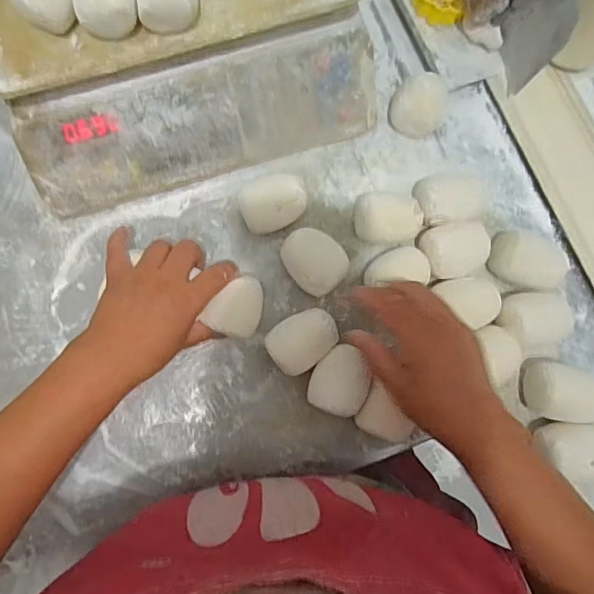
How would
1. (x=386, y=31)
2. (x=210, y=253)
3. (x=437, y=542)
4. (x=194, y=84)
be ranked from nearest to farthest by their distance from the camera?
(x=437, y=542)
(x=194, y=84)
(x=210, y=253)
(x=386, y=31)

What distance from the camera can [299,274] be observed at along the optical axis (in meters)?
0.43

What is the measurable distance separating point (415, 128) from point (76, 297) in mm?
367

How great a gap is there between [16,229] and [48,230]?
31 millimetres

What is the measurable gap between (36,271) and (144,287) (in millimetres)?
148

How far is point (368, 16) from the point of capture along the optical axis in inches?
20.28

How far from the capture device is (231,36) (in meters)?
0.39

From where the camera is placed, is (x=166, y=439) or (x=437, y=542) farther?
(x=166, y=439)

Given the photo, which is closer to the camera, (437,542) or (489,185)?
(437,542)

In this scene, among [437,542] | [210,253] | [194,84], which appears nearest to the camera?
[437,542]

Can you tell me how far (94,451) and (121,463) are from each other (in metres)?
0.03

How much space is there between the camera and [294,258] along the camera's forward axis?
1.406 ft

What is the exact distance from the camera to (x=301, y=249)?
0.42m

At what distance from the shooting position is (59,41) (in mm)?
371

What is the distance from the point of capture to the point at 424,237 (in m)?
0.45

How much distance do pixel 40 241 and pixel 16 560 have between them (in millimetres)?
292

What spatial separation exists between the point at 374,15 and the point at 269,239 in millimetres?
278

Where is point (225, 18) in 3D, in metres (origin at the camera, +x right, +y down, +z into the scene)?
(-0.061, -0.233, 0.387)

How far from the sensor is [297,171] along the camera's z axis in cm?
47.6

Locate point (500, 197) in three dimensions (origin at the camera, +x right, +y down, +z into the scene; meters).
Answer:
(0.206, -0.103, 0.499)

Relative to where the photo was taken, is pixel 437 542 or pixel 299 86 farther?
pixel 299 86

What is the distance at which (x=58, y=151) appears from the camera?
1.338 ft

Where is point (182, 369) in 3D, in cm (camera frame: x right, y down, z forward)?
(-11.0, 6.8, 44.2)
